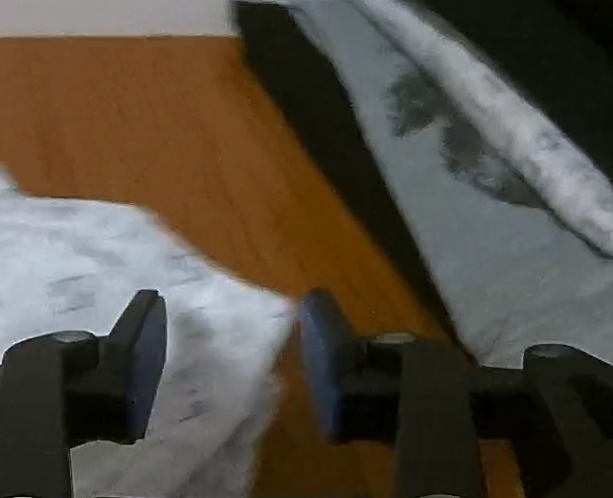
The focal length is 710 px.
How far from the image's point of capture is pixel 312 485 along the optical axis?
166 mm

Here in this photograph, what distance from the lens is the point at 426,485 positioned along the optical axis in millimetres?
68

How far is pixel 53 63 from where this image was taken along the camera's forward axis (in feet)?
1.059

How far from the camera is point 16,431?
73 mm

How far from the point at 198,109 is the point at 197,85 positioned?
0.073ft

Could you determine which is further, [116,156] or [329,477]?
[116,156]

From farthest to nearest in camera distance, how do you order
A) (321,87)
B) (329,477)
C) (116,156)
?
(321,87) → (116,156) → (329,477)

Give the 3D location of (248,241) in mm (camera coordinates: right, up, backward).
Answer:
(-21, 3, -256)

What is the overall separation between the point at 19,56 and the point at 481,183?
0.227 metres

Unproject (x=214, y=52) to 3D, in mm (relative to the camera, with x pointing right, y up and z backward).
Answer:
(-48, 103, -362)

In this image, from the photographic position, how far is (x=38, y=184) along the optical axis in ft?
0.835

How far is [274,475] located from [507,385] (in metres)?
0.087

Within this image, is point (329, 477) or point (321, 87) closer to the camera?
point (329, 477)

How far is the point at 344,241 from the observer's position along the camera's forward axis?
265mm

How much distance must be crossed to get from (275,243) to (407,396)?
172 mm

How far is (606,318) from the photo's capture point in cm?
21.3

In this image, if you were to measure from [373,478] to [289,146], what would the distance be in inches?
6.66

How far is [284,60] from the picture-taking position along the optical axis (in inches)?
13.81

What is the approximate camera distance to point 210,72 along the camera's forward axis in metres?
0.345

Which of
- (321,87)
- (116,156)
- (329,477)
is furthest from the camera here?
(321,87)

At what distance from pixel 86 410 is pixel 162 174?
19.2 cm

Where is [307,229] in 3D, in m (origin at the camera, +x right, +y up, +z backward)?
(0.001, 0.007, -0.267)
